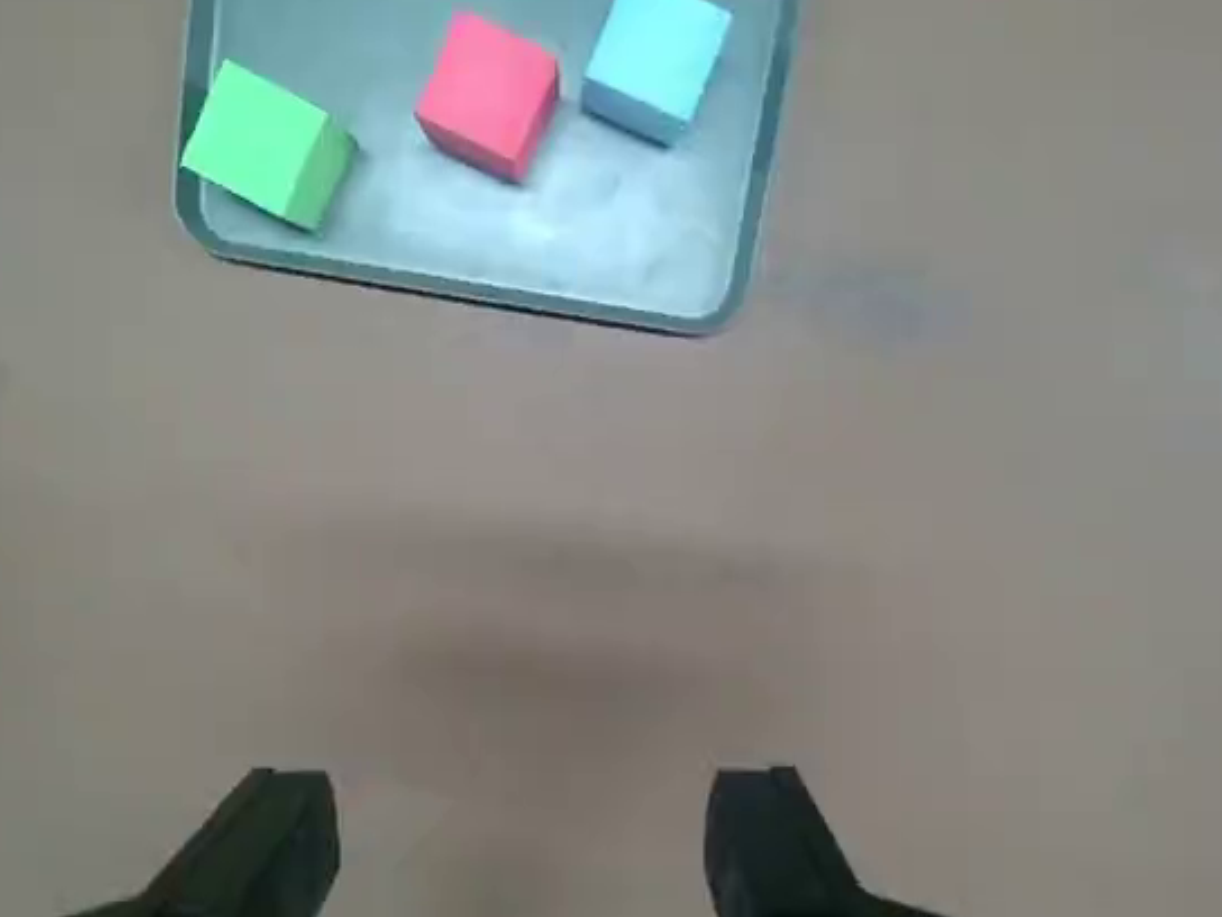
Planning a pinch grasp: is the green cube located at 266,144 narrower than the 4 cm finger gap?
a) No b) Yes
a
